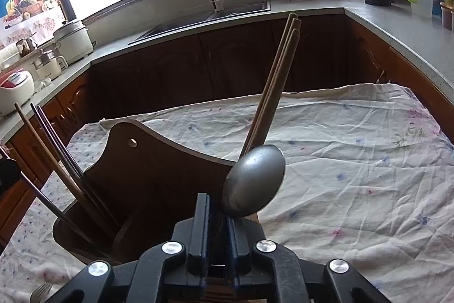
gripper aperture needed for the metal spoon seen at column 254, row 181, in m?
0.022 meters

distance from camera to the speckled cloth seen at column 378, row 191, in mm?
240 millimeters

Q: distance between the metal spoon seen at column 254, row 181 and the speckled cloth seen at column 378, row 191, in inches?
9.4 inches

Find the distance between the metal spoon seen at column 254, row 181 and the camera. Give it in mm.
97 millimeters

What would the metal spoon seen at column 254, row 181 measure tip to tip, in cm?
3.7 centimeters

